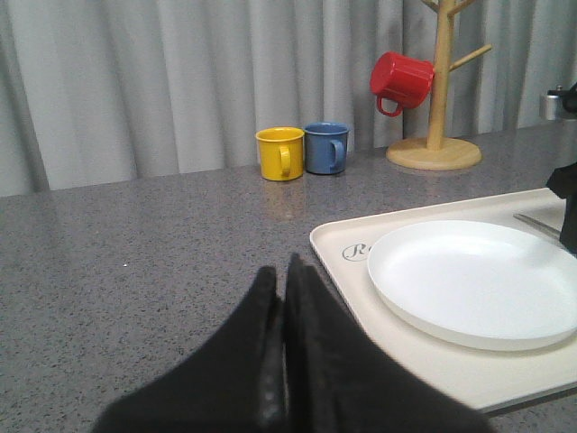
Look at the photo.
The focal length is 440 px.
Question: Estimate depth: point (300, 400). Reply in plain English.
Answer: Point (300, 400) lies at roughly 8.1 cm from the camera.

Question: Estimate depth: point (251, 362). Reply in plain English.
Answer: Point (251, 362) lies at roughly 7.2 cm from the camera.

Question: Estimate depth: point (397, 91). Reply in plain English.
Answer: Point (397, 91) lies at roughly 66.4 cm from the camera.

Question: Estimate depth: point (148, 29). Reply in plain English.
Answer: Point (148, 29) lies at roughly 66.7 cm from the camera.

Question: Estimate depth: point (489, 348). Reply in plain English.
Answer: Point (489, 348) lies at roughly 32.5 cm from the camera.

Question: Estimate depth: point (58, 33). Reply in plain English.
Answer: Point (58, 33) lies at roughly 62.8 cm from the camera.

